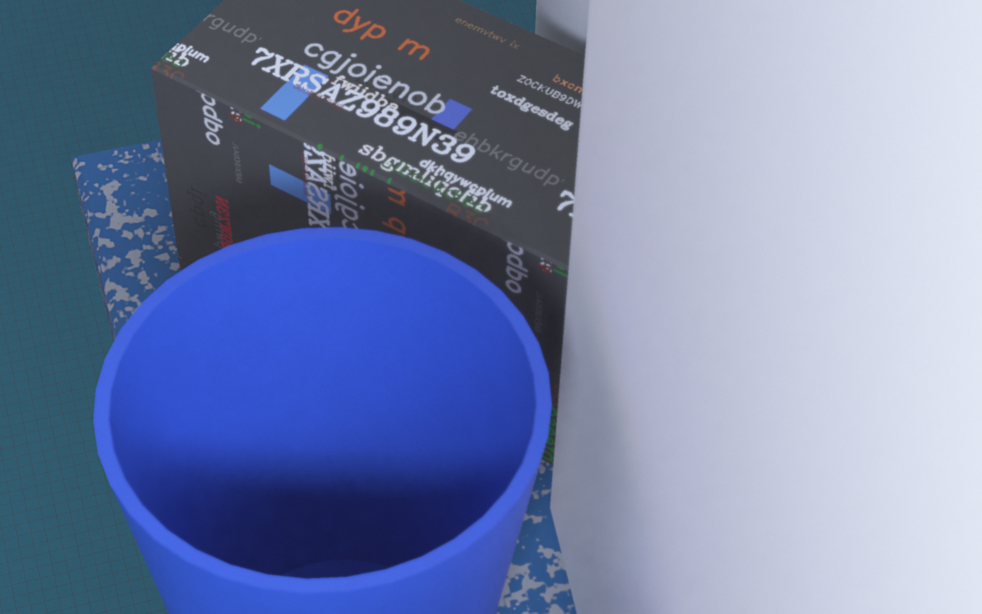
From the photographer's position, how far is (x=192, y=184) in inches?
21.23

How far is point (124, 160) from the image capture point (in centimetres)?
60.0

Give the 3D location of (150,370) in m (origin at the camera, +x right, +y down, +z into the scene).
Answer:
(-0.071, 0.013, 0.430)

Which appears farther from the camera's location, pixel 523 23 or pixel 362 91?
pixel 523 23

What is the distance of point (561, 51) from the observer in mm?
519

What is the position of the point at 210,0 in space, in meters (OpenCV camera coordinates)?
(-0.234, -0.256, 1.721)

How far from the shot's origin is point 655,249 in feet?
1.198

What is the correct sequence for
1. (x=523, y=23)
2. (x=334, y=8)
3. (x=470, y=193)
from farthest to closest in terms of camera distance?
(x=523, y=23)
(x=334, y=8)
(x=470, y=193)

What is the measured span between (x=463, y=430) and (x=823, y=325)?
196 mm

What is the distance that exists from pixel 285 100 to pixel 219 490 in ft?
0.326

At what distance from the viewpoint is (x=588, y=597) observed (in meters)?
0.485

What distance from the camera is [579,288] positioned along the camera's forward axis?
44.4 cm

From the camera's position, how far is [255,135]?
507mm

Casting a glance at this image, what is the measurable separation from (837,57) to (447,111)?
0.259 m

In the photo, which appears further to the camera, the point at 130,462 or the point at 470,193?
the point at 470,193

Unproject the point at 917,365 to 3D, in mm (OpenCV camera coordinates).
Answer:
(49, 7, 238)

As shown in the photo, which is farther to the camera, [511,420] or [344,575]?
[344,575]

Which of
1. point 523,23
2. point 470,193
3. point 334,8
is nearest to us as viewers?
point 470,193

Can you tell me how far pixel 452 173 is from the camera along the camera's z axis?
492 millimetres

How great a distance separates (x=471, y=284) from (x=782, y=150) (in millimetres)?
159

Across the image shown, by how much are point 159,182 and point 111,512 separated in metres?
0.833

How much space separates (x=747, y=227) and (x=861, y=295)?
50mm

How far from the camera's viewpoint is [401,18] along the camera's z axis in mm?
526
